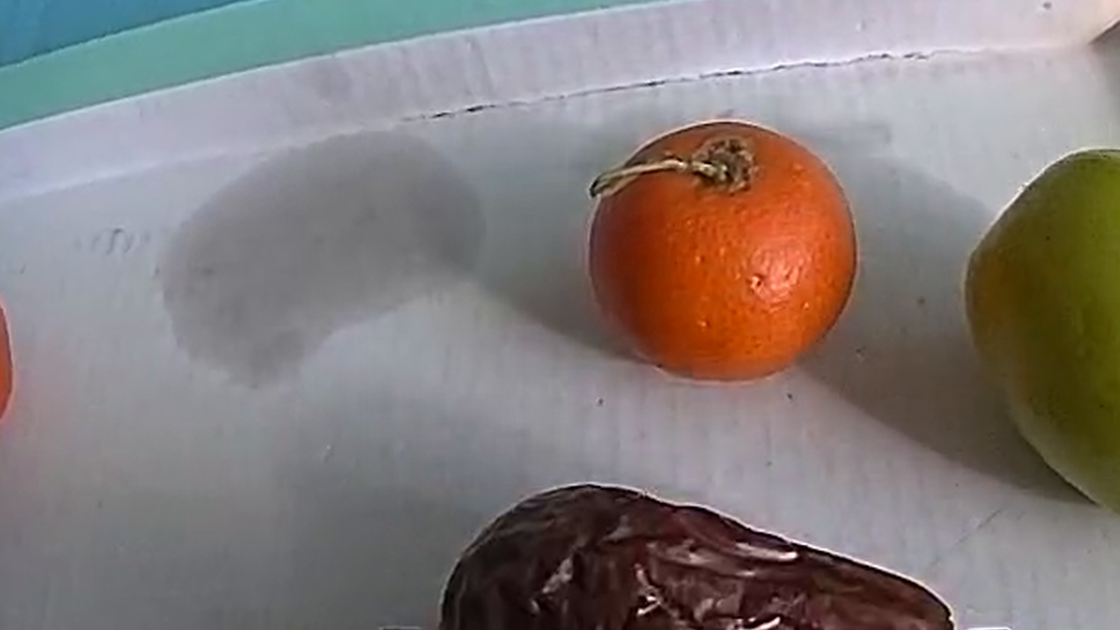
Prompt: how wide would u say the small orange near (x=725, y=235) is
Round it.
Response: about 3 centimeters

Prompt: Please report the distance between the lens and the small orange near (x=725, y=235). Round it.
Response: about 14 centimeters

